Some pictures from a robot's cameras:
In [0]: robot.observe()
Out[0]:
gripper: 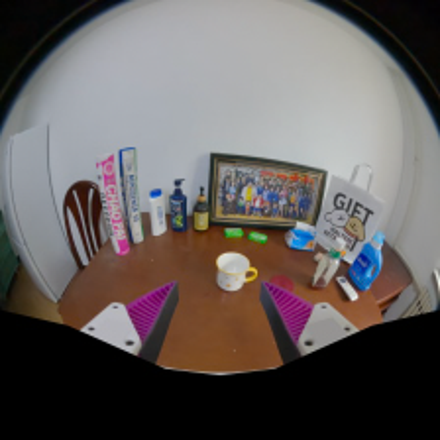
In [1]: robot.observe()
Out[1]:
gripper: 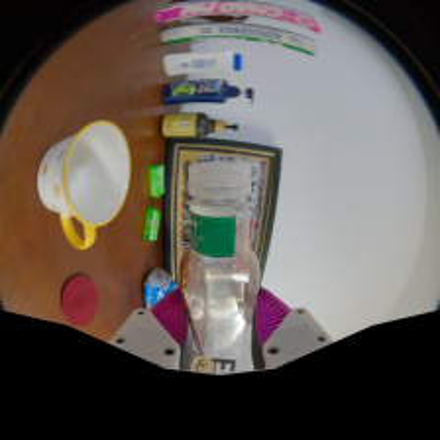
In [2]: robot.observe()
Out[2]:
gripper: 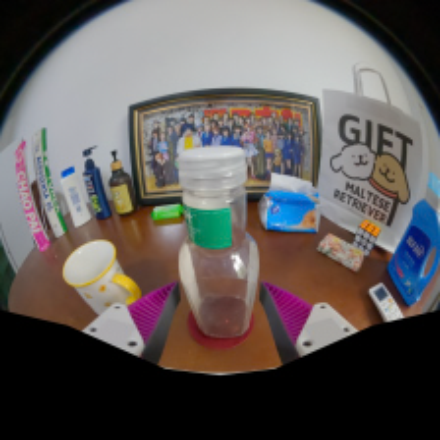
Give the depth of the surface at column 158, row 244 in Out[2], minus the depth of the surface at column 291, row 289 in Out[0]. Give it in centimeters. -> -16.5 centimetres.
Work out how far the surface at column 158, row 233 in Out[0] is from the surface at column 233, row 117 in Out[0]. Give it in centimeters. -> Approx. 63.0 centimetres.
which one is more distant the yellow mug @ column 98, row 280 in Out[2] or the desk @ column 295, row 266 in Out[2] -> The desk.
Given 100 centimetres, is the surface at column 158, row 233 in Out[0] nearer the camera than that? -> Yes.
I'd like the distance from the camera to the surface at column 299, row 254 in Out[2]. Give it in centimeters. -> Approx. 30.5 centimetres.
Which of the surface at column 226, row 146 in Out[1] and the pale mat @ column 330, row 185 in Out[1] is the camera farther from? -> The pale mat @ column 330, row 185 in Out[1].
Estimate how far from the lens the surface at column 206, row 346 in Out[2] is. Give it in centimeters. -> Approx. 16.5 centimetres.
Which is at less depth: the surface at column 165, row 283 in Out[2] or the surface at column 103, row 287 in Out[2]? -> The surface at column 103, row 287 in Out[2].
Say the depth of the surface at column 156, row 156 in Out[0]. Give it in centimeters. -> Approx. 76.2 centimetres.
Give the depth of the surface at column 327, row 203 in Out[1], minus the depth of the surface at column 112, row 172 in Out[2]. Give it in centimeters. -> 14.2 centimetres.
